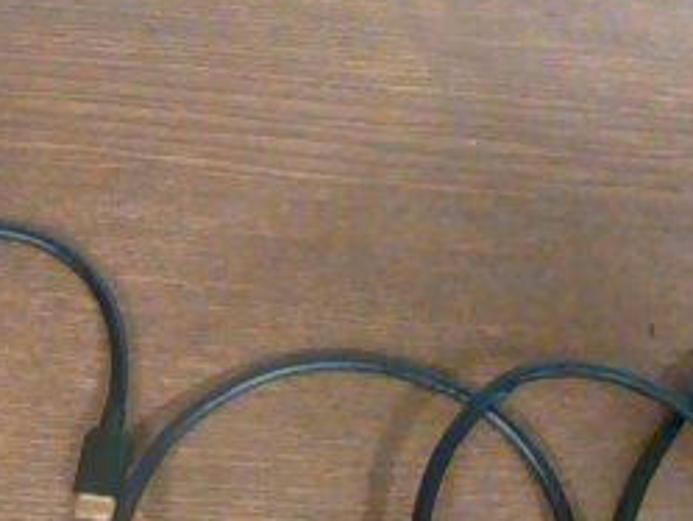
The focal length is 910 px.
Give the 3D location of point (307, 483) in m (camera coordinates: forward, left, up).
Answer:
(0.290, 0.013, -0.071)

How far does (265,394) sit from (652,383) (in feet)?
0.420

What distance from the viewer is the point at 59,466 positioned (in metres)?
0.280

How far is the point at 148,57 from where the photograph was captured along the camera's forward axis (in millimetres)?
354

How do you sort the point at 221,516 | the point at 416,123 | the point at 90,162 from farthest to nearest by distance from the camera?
the point at 416,123 > the point at 90,162 > the point at 221,516

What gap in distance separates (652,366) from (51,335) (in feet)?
0.672

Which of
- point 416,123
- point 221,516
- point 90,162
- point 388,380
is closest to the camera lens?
point 221,516

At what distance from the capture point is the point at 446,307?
0.325 m

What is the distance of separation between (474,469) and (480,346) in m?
0.042

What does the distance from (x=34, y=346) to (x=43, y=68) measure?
11.8 centimetres

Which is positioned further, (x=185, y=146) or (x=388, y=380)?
(x=185, y=146)

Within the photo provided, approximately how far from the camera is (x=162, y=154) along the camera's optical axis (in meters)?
0.336

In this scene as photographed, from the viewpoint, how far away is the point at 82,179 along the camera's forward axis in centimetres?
32.6

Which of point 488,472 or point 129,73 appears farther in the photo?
point 129,73

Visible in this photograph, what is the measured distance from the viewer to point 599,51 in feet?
1.263

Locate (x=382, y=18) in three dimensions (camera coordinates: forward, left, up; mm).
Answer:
(378, -14, 100)

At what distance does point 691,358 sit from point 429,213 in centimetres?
10.1

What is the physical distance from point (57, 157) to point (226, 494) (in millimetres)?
140

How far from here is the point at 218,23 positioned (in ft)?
1.203

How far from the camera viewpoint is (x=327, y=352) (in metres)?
0.311

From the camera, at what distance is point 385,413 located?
0.304 meters

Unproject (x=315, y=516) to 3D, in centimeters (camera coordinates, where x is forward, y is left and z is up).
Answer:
(28.6, 1.0, -8.0)

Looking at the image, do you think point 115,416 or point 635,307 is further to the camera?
point 635,307
